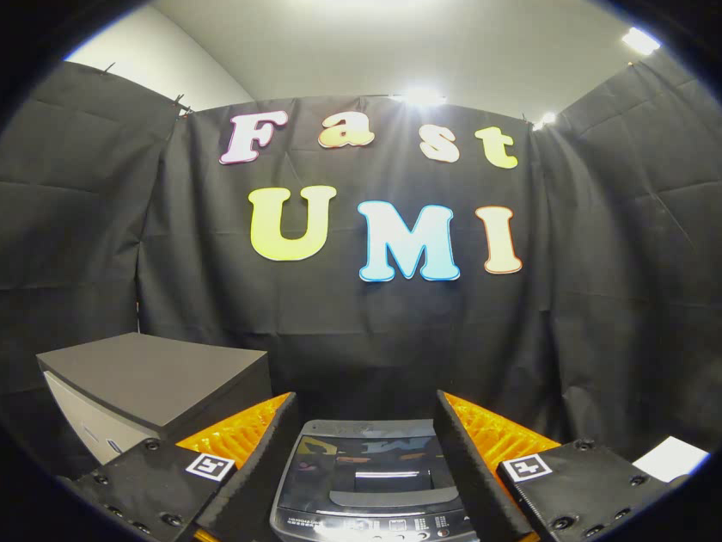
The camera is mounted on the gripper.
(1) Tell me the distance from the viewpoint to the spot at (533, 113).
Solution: 1833 millimetres
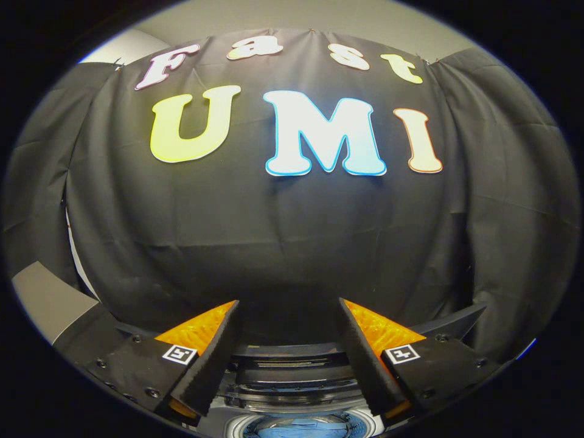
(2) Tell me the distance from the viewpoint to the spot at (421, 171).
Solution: 546 millimetres
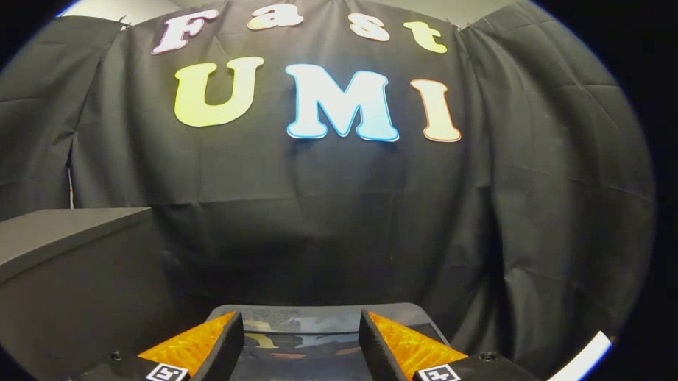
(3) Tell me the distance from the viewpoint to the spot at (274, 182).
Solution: 645 millimetres
